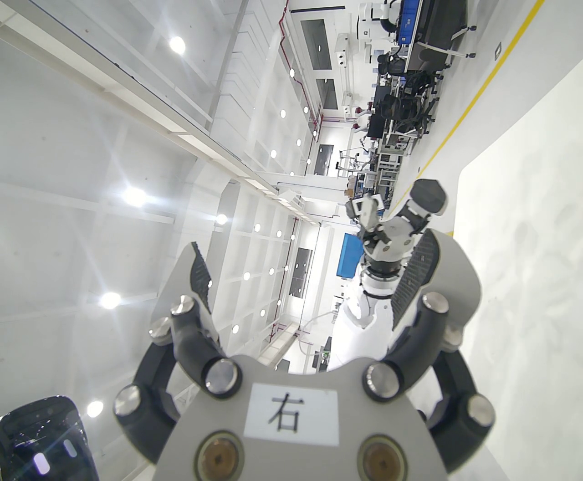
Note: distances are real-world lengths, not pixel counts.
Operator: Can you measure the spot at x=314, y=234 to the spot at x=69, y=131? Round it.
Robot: 5.1 m
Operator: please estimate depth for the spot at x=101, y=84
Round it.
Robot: 2.1 m
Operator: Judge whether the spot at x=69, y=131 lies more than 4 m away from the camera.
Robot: no
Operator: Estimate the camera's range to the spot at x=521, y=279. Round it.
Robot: 0.3 m
